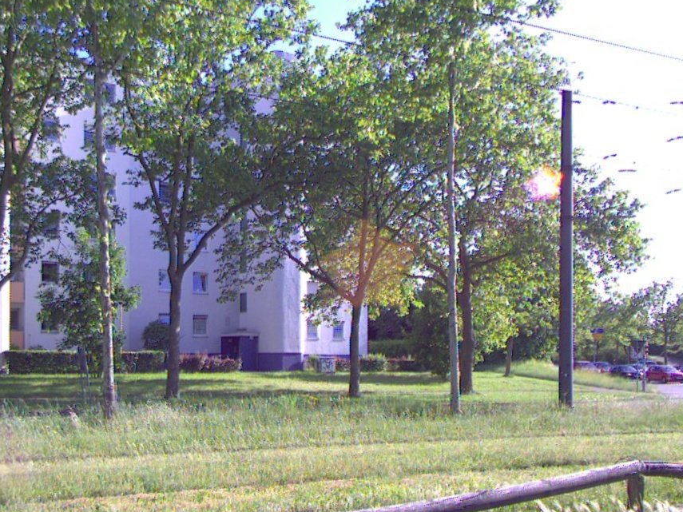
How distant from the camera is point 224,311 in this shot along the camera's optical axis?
176 feet

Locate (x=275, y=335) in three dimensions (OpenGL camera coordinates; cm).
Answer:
(-435, -501, -5134)

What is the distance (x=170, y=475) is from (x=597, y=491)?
435cm

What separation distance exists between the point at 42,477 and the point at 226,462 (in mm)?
2230

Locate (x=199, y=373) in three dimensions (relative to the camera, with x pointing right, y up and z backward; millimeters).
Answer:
(-6892, -5471, -37429)

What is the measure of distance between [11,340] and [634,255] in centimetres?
3116

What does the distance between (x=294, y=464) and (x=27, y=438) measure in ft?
13.6

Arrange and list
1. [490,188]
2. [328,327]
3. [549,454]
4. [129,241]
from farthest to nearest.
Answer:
1. [328,327]
2. [129,241]
3. [490,188]
4. [549,454]

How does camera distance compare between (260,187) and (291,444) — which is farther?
(260,187)

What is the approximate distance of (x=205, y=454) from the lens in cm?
927

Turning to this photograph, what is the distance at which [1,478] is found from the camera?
7356 mm

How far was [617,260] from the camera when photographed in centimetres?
3606

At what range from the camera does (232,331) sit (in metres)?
54.0

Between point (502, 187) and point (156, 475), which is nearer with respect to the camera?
point (156, 475)

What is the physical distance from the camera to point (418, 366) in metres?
52.8

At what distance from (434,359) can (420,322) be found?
2605 mm

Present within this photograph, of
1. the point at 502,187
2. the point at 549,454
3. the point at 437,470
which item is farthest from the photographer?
the point at 502,187

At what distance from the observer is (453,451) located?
10.8 metres

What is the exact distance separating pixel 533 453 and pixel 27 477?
685 cm

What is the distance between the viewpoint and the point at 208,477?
27.5 feet

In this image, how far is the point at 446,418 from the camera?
15.5m

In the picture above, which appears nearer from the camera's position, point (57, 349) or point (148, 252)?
point (57, 349)

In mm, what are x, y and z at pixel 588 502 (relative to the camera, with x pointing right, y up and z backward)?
(2320, -2266, -7715)
